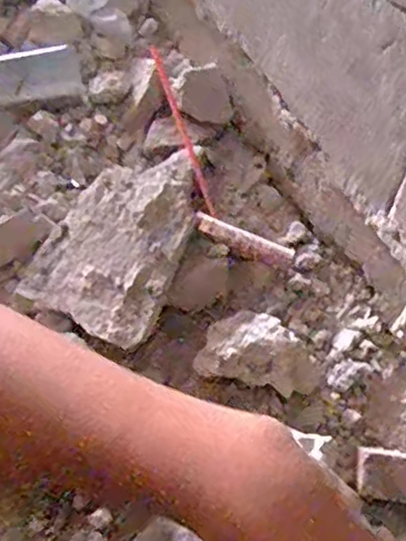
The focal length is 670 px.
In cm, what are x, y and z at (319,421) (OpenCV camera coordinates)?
(12.4, 15.9, 69.8)

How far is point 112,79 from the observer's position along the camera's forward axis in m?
0.847

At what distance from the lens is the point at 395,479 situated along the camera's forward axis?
0.650 metres

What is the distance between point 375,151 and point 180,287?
0.806 feet

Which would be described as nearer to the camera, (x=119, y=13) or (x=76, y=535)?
(x=76, y=535)

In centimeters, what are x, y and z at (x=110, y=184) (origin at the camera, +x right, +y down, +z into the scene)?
(-10.3, -9.7, 75.2)

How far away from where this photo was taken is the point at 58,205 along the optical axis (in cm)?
78.0

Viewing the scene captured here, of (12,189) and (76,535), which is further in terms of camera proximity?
(12,189)

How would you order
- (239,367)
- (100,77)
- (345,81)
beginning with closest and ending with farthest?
1. (345,81)
2. (239,367)
3. (100,77)

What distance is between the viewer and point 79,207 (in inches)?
29.65

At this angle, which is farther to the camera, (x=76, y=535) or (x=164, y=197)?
(x=164, y=197)

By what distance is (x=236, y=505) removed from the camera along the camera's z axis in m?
0.255

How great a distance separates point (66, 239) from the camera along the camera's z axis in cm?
73.4

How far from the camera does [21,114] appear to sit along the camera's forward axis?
0.876 meters

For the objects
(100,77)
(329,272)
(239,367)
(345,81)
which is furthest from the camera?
(100,77)

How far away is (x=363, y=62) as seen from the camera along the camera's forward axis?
54.3 cm

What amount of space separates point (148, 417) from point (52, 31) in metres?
0.760

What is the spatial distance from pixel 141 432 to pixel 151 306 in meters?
0.448

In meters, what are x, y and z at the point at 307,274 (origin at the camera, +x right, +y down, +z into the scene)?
(0.121, 0.004, 0.764)

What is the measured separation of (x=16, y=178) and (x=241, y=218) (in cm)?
27.3

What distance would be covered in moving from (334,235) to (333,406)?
7.63 inches

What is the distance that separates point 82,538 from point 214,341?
22.8 cm

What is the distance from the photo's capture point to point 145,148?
830 mm
